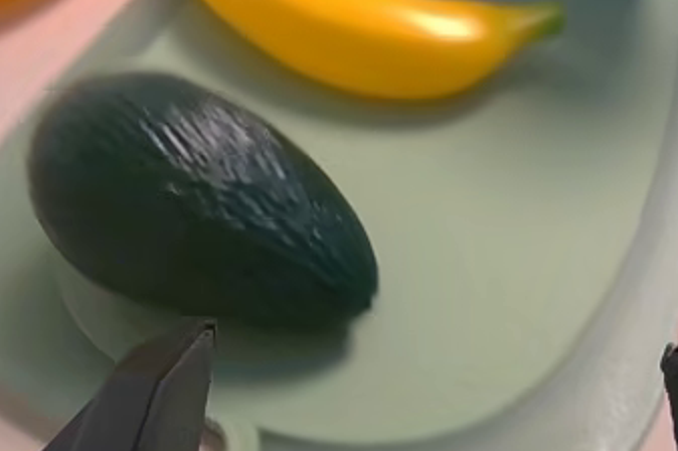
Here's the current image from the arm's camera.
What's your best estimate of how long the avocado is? 91 millimeters.
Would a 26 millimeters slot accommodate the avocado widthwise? No.
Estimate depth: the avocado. 178 millimeters.
